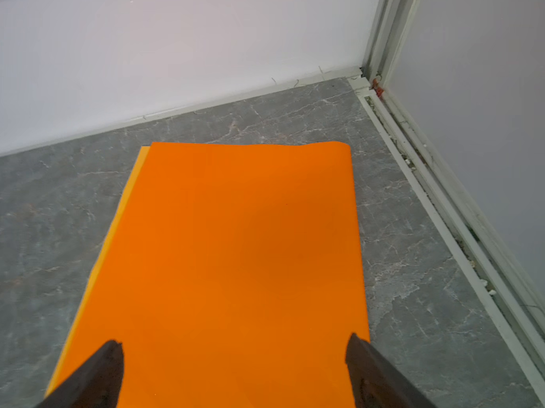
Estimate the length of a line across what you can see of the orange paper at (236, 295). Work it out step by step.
True span ~ 27.4 cm
Edges: (84, 295), (365, 295)
Span in pixels = 365 - 84 = 281 px
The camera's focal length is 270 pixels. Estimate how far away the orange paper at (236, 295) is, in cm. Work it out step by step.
Distance from the camera = focal length * true span / span in pixels = 270 * 27.4 / 281 = 26.3 cm
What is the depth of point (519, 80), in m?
0.23
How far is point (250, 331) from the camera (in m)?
0.24
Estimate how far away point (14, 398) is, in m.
0.24
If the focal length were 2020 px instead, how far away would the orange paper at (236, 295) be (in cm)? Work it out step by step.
Distance from the camera = focal length * true span / span in pixels = 2020 * 27.4 / 281 = 197.0 cm
